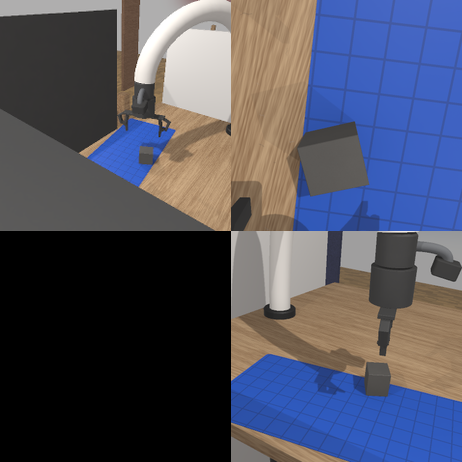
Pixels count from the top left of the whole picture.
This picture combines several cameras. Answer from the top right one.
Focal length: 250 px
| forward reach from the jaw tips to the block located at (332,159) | 2.6 in. |
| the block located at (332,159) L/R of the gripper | Left. |
